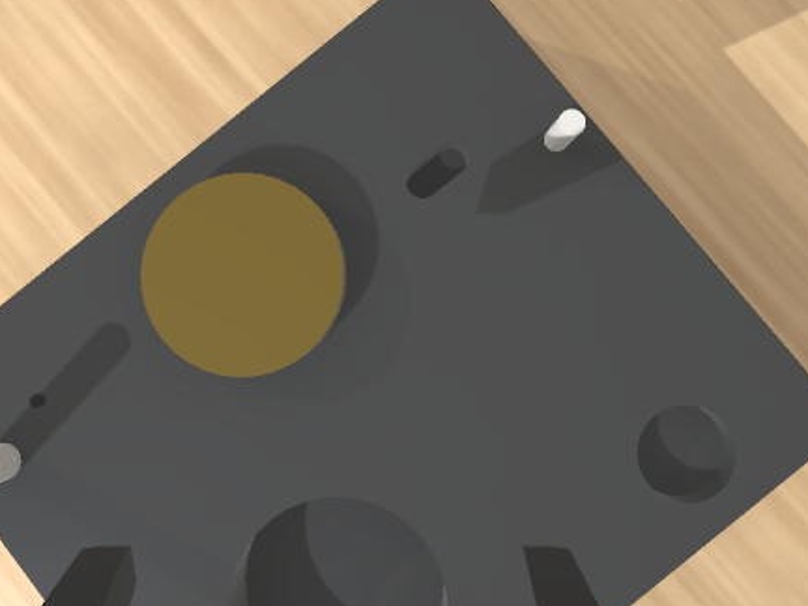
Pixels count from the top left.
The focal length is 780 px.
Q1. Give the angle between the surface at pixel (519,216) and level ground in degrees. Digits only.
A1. 0

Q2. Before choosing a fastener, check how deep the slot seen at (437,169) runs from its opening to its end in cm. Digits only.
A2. 1.0

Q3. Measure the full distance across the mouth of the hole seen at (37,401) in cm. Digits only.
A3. 0.4

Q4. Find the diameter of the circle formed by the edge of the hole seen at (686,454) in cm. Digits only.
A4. 2.4

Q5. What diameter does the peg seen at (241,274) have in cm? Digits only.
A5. 5.1

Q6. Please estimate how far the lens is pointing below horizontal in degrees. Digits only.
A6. 90

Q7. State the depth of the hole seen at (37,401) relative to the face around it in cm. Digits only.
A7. 0.8

